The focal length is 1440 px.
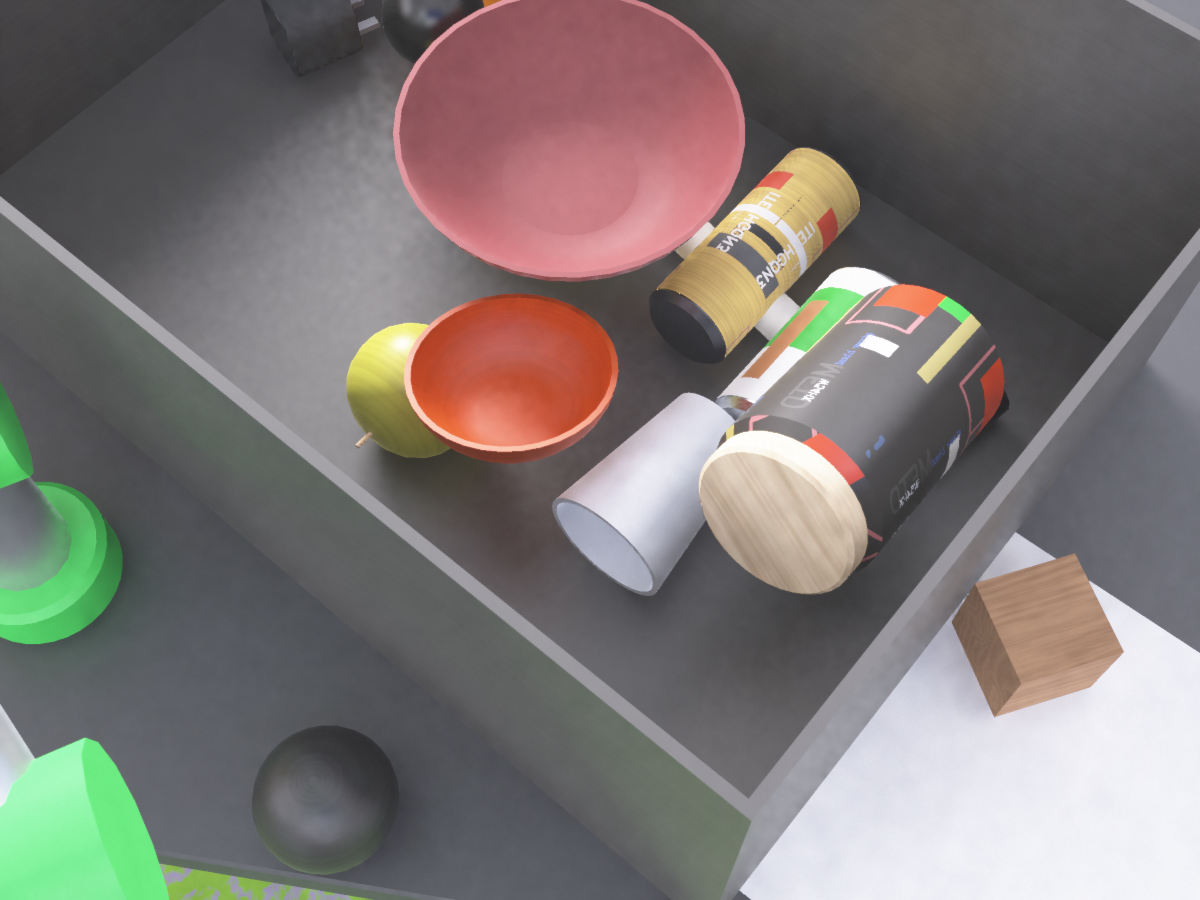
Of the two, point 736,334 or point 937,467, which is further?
point 736,334

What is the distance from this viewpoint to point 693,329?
0.771 m

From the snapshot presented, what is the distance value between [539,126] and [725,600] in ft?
0.885

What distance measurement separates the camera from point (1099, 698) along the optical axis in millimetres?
718

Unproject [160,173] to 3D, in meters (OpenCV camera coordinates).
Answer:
(-0.264, -0.166, 0.866)

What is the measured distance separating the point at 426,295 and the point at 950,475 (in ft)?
1.016

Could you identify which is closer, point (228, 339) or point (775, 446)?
point (775, 446)

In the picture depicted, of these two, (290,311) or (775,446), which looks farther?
(290,311)

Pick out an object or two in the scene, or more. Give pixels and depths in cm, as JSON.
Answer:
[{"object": "jar", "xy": [851, 439], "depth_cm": 59.0}, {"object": "cup", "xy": [645, 496], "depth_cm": 69.5}]

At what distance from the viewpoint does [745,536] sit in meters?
0.623

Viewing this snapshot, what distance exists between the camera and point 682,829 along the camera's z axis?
1.806 ft

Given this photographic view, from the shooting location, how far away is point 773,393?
0.620 m

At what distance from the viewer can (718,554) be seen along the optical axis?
2.464ft

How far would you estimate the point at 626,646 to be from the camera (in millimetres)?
728

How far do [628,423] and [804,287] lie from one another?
0.444 ft

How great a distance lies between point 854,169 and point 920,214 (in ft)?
0.157

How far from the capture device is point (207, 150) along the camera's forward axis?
87.4 centimetres

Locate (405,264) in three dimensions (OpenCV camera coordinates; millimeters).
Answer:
(-113, -108, 835)
